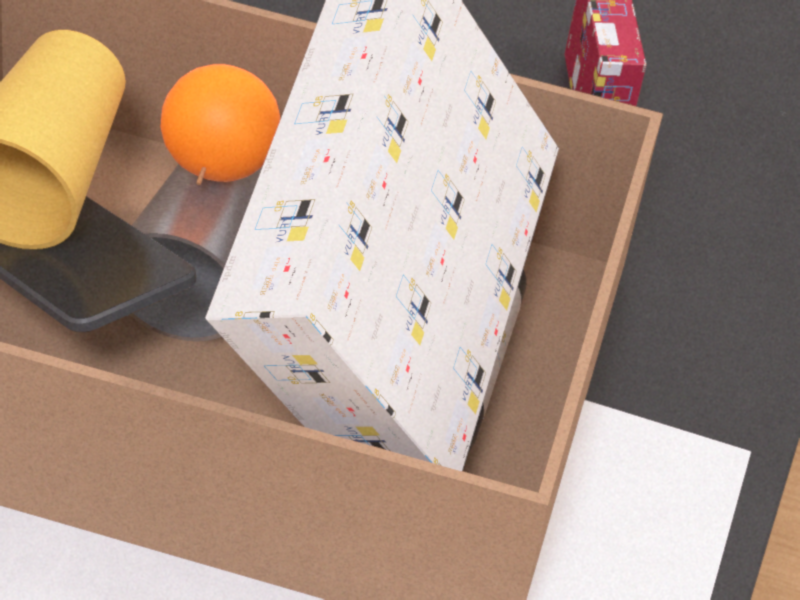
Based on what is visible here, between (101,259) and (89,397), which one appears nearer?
(89,397)

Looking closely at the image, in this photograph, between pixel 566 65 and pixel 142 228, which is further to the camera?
pixel 566 65

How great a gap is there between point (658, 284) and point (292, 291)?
1.217 ft

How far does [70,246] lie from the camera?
3.945 feet

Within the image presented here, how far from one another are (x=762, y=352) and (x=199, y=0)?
1.264 ft

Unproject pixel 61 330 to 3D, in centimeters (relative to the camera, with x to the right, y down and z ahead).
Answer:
(-19.0, 1.7, 126.6)

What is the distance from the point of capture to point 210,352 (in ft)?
4.156

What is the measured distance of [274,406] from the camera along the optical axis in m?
1.244

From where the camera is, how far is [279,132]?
3.646 ft

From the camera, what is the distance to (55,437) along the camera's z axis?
1.128 m

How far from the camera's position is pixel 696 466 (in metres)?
1.252

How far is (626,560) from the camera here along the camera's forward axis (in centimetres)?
120.0

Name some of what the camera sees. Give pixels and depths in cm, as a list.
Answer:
- box (605, 51): 138.6 cm
- cup (56, 130): 116.7 cm

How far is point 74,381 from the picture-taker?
1.094 meters

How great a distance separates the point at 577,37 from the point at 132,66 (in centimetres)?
29.4

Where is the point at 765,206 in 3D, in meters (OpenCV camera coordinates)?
(0.228, -0.058, 1.410)

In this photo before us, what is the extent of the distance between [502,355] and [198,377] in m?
0.169

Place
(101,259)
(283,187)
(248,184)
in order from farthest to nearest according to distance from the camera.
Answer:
(248,184) > (101,259) > (283,187)
